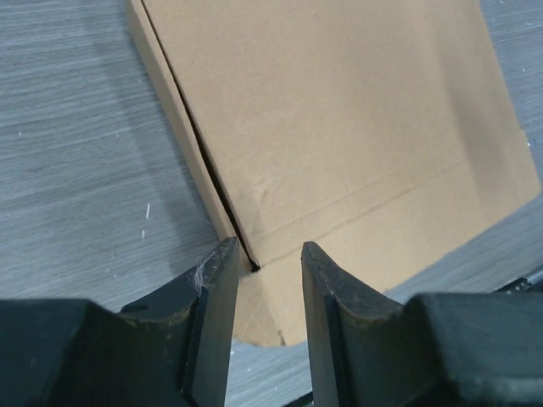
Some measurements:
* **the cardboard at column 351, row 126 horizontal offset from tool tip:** right by 2 inches
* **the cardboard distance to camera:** 9 inches
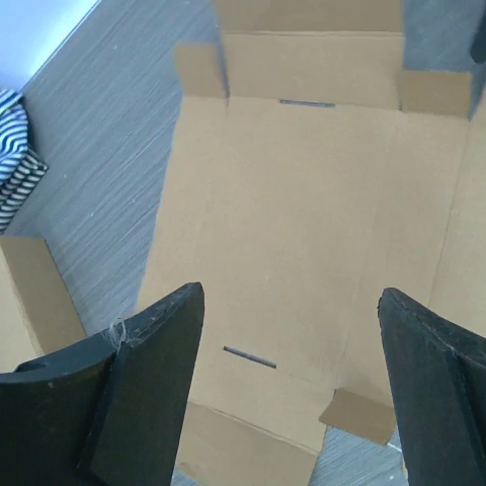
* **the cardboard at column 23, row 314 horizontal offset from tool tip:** left by 11 inches
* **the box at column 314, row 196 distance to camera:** 15 inches
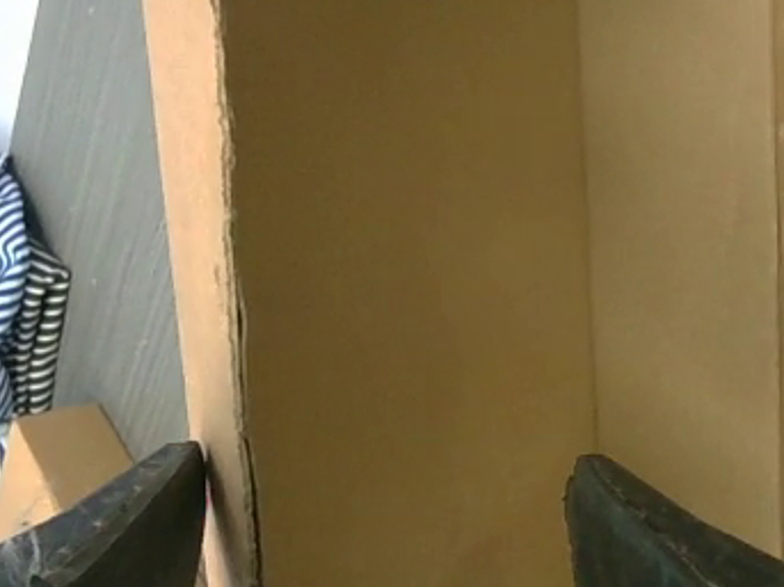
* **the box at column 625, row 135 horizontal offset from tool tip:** right by 3 inches
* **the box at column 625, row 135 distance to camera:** 12 inches
